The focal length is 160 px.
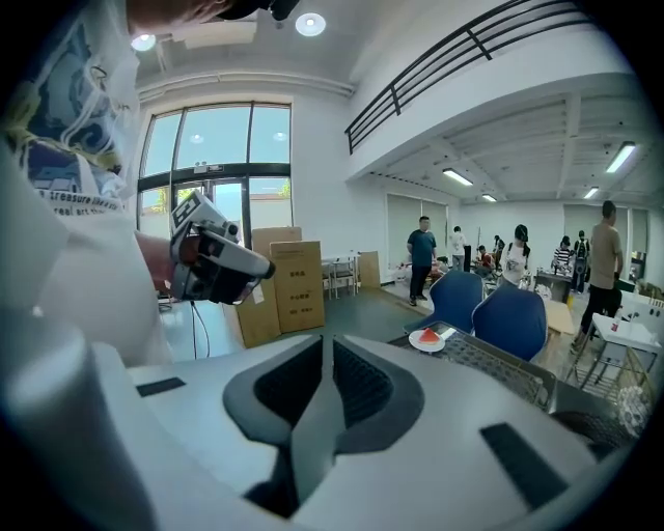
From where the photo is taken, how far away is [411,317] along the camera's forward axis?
2087 mm

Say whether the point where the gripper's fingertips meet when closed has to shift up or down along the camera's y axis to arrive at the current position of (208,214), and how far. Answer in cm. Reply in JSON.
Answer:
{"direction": "up", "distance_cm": 12.2}

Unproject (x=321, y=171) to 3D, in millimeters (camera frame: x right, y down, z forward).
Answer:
(-223, -2060, 3273)

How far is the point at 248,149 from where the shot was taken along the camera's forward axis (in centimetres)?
279.4

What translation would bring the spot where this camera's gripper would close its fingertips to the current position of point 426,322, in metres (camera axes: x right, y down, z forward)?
(0.777, 0.429, 0.992)

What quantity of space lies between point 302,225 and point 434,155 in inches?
120.19

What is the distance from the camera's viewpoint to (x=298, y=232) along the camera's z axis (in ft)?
7.768

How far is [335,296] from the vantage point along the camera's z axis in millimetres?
2989

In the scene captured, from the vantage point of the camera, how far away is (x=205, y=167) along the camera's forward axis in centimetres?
247.6

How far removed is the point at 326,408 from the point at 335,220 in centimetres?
336.1

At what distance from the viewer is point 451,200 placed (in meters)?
5.103

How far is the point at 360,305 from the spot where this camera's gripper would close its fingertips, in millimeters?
2696

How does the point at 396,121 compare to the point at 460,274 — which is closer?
the point at 460,274

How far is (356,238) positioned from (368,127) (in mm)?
2532

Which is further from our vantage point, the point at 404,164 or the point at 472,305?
the point at 404,164

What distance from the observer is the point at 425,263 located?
9.281 ft

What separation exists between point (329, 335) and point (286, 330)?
532mm

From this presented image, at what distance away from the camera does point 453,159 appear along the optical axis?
2136mm

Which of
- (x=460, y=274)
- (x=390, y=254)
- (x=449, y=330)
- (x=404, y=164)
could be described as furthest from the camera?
(x=390, y=254)

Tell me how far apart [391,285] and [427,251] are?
61.15 inches

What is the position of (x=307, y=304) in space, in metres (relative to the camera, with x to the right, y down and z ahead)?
(-0.289, 0.526, 1.892)

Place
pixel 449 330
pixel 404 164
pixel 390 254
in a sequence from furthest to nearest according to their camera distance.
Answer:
pixel 390 254, pixel 404 164, pixel 449 330

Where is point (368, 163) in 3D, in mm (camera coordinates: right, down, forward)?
(699, -1823, 2569)

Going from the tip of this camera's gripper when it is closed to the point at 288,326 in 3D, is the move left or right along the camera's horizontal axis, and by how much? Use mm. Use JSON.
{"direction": "left", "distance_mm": 513}

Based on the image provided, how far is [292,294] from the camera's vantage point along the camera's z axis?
5.917 ft

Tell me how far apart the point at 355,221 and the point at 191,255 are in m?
3.793

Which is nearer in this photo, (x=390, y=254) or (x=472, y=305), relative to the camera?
(x=472, y=305)
